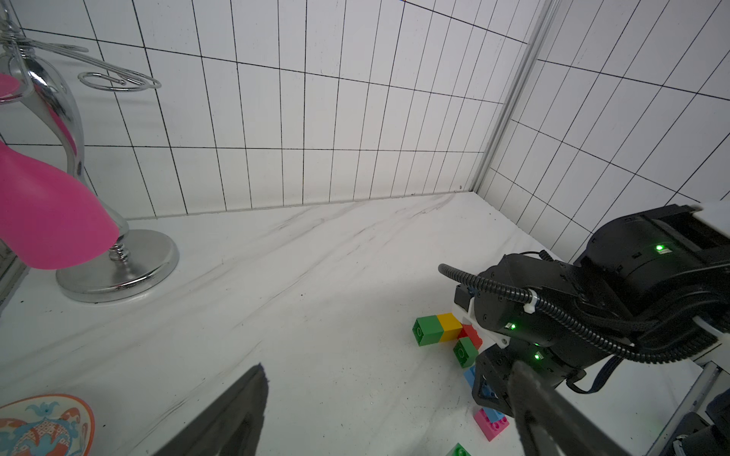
Input: need to line the fingers up with the pink brick, which way, left or right?
Output: right
Input: need to line the fingers up with the green cube at [427, 328], which way, left or right?
Output: right
Input: how far till the fingertips are even with the green cube at [427, 328]
[inches] Roughly is fine. Number only.
Output: 10
